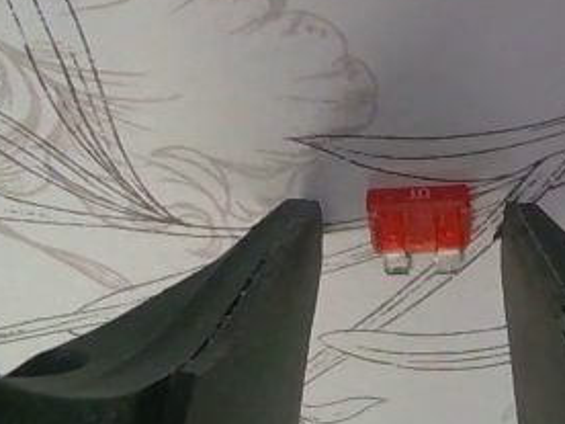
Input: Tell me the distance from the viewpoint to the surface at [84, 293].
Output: ~6.7 inches
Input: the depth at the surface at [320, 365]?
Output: ~6.8 inches
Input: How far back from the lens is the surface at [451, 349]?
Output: ~6.5 inches
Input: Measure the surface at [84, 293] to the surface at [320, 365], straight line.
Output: ~1.9 inches
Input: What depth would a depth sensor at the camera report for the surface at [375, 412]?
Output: ~7.0 inches
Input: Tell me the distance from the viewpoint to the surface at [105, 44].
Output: ~5.6 inches
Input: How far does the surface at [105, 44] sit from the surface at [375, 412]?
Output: ~3.7 inches
